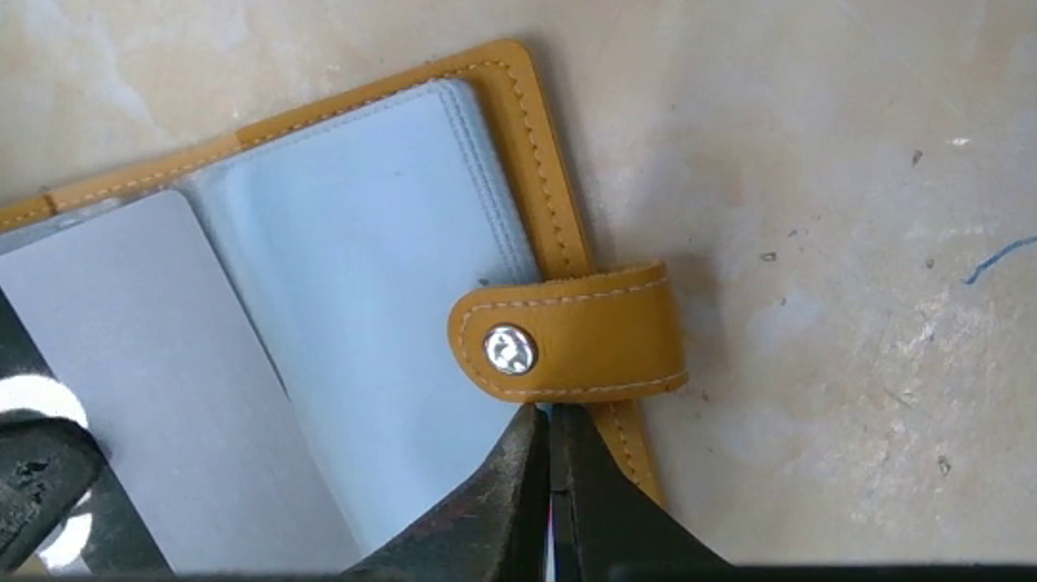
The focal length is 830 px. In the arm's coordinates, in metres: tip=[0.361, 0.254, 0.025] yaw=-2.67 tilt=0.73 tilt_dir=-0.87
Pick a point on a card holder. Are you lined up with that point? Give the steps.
Card holder: pixel (600, 367)
Spot straight below the gripper: (562, 406)
Offset right in the picture ≈ 0.010 m
Offset up in the picture ≈ 0.012 m
Picture right, in the arm's axes = (cos(yaw), sin(yaw)) = (cos(-2.67), sin(-2.67)) = (-0.891, -0.454)
Picture up, in the arm's axes = (-sin(yaw), cos(yaw)) = (0.454, -0.891)
Move = offset right × picture right + offset up × picture up = 0.010 × (-0.891, -0.454) + 0.012 × (0.454, -0.891) = (-0.003, -0.015) m
New position = tip + move = (0.361, 0.254) + (-0.003, -0.015) = (0.358, 0.239) m
Distance to move = √((-0.003)² + (-0.015)²) = 0.015 m
Lined up (within 0.02 m)? 0.015 < 0.02, so yes
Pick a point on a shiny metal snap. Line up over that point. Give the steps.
Shiny metal snap: pixel (510, 348)
Spot straight below the gripper: (562, 406)
Offset right in the picture ≈ -0.005 m
Offset up in the picture ≈ 0.014 m
Picture right, in the arm's axes = (cos(yaw), sin(yaw)) = (cos(-2.67), sin(-2.67)) = (-0.891, -0.454)
Picture up, in the arm's axes = (-sin(yaw), cos(yaw)) = (0.454, -0.891)
Move = offset right × picture right + offset up × picture up = -0.005 × (-0.891, -0.454) + 0.014 × (0.454, -0.891) = (0.011, -0.010) m
New position = tip + move = (0.361, 0.254) + (0.011, -0.010) = (0.372, 0.244) m
Distance to move = √(0.011² + (-0.010)²) = 0.015 m
Lined up before moving (within 0.02 m)? 0.015 < 0.02, so yes
